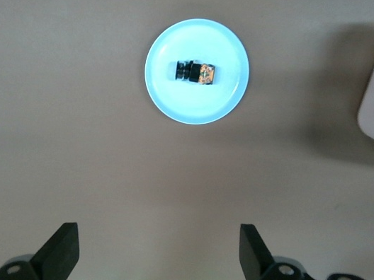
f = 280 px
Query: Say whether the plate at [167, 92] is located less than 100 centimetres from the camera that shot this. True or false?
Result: true
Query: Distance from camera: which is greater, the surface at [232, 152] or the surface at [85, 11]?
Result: the surface at [232, 152]
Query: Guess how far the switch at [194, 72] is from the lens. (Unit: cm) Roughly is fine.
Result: 48 centimetres
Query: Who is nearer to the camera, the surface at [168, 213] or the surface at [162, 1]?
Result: the surface at [162, 1]
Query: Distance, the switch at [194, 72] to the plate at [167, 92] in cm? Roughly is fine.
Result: 7 centimetres
